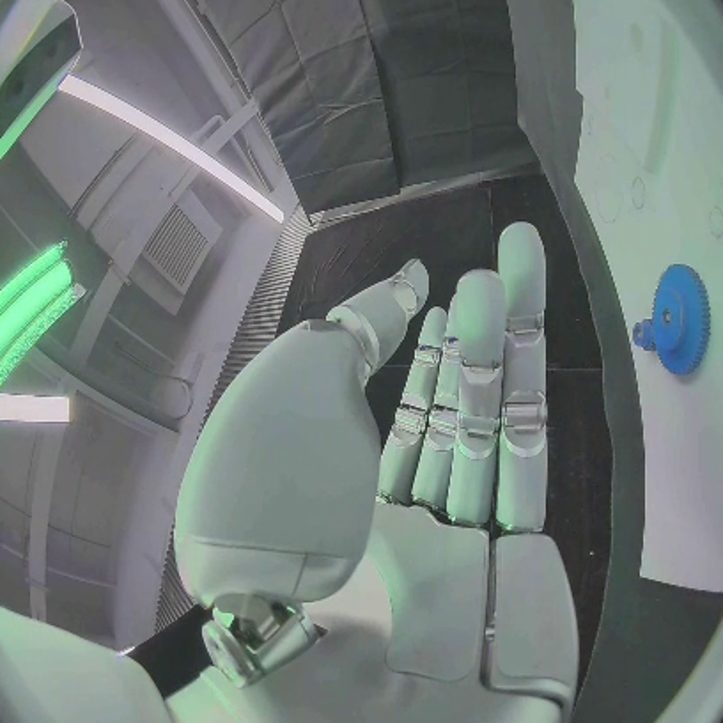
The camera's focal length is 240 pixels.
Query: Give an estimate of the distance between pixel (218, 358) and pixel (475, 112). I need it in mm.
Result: 1777 millimetres
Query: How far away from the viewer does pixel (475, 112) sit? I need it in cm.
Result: 78.0 centimetres
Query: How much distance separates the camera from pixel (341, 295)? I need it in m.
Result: 1.085 metres
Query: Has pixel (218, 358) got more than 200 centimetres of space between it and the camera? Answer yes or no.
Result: no
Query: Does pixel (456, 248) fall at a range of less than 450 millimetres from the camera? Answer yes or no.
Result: no
